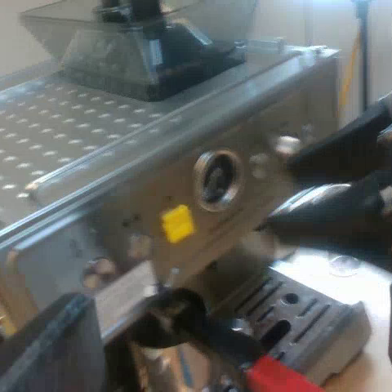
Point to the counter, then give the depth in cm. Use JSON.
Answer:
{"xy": [368, 359], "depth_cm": 52.4}

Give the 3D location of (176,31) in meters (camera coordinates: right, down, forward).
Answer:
(-0.013, -0.117, 0.358)

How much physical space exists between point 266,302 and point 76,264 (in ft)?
1.03

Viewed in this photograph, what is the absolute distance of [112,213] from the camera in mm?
281

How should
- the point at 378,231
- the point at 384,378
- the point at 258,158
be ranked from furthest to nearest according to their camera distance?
the point at 384,378 > the point at 258,158 > the point at 378,231

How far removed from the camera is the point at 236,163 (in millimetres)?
344

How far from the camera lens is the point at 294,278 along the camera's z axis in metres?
0.57

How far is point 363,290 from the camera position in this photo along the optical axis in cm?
61.0

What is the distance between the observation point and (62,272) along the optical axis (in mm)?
269

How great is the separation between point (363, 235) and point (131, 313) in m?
0.15

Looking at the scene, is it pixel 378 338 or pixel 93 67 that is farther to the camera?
pixel 378 338

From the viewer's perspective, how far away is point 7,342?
0.10 m

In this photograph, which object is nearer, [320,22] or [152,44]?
[152,44]

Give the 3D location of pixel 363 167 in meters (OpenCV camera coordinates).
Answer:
(0.094, -0.016, 0.272)

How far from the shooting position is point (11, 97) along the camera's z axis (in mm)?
423

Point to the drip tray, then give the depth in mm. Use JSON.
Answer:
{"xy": [319, 327], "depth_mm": 499}

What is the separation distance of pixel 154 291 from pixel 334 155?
0.14 meters

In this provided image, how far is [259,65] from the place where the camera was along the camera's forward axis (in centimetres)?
38.8

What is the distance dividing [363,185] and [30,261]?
17.3cm

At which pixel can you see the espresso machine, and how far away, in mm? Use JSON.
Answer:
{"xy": [124, 203], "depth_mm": 286}
